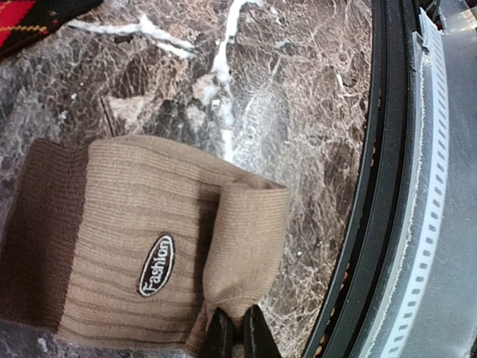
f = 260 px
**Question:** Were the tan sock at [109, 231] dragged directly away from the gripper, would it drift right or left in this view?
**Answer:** left

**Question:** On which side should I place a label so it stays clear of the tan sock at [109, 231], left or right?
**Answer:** right

